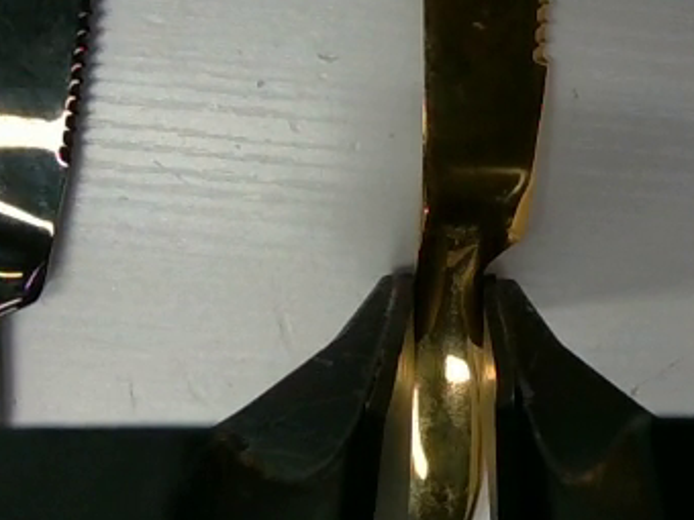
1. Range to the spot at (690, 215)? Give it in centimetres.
approx. 13.4 cm
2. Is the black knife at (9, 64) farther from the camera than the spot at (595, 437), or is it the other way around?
the black knife at (9, 64)
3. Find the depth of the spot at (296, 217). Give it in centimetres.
approx. 14.3 cm
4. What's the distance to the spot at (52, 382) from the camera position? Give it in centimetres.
approx. 17.2 cm
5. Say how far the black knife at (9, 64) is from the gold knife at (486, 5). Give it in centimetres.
approx. 7.6 cm
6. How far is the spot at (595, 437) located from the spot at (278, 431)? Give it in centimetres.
approx. 3.0 cm
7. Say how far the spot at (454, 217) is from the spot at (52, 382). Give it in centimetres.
approx. 9.1 cm
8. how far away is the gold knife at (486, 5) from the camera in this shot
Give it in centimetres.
approx. 11.5 cm
